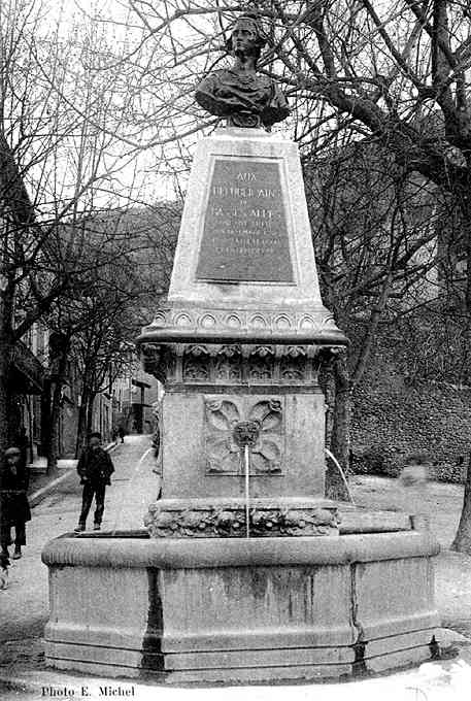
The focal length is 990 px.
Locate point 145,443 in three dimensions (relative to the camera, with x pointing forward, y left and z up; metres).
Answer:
(53.06, 4.80, -4.99)

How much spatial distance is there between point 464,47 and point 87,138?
33.8 feet

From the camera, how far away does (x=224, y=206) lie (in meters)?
8.12

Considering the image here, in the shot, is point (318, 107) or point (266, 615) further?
point (318, 107)

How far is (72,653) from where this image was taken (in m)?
6.65

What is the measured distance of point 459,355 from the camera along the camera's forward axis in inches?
1044

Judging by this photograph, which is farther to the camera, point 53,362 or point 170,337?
point 53,362

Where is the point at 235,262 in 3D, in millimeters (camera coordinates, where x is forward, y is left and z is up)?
(7945, 0, 706)

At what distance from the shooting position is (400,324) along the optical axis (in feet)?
77.6

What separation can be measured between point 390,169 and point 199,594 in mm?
11809

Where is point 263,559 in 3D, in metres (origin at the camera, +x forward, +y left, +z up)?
(6.43, -0.18, -1.35)

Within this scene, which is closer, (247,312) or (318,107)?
(247,312)

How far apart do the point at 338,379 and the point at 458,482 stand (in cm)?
1434

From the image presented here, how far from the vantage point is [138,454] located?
43.8 metres

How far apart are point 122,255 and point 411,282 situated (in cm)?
632

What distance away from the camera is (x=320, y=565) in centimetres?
651

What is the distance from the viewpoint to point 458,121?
14.7 m

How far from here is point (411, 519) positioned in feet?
31.8

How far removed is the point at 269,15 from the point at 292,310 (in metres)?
7.79

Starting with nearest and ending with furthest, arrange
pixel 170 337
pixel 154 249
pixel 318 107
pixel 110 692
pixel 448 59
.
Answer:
1. pixel 110 692
2. pixel 170 337
3. pixel 448 59
4. pixel 318 107
5. pixel 154 249

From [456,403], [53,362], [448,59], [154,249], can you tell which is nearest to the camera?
[448,59]

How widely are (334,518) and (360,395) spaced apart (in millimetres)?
26385

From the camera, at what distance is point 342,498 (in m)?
20.3
